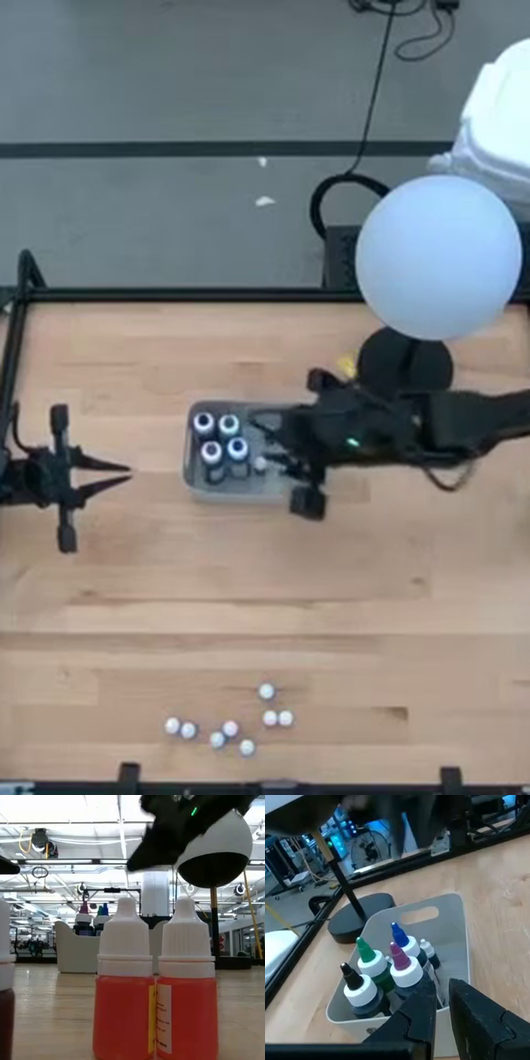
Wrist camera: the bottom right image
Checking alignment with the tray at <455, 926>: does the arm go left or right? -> Right, as far as I can tell.
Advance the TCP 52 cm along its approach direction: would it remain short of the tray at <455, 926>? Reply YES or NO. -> NO
